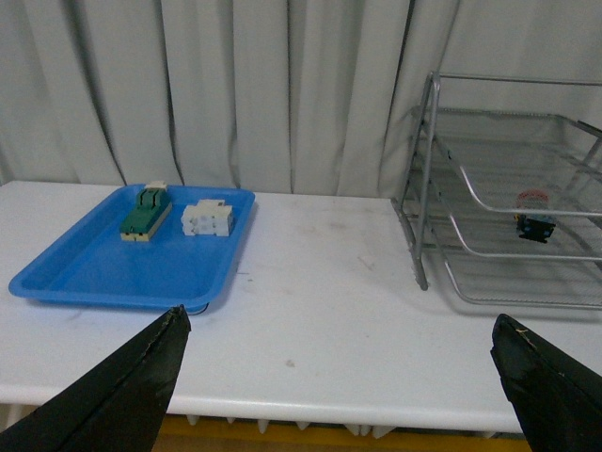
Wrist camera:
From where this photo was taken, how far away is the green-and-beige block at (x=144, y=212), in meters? I'd say 0.639 meters.
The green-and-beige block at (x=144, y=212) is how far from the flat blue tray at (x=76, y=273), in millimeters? I'd say 152 millimeters.
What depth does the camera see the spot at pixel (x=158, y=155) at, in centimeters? About 72.1 centimeters.
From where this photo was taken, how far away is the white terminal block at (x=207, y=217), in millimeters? About 609 millimeters from the camera.
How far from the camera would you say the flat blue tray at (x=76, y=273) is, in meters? It's about 0.530 meters away.
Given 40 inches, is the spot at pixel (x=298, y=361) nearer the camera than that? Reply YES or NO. YES
